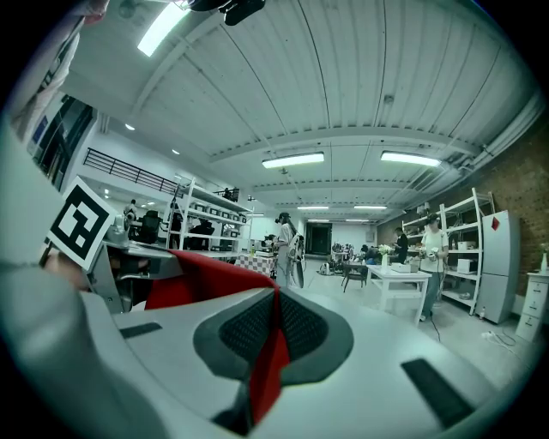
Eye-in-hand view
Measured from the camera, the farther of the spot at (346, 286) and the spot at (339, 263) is the spot at (339, 263).
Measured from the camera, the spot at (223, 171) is 3.4 m away.
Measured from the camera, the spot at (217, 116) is 1.7 m away.
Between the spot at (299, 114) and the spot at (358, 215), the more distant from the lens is the spot at (358, 215).
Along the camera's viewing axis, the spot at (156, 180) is 5.4 m out.
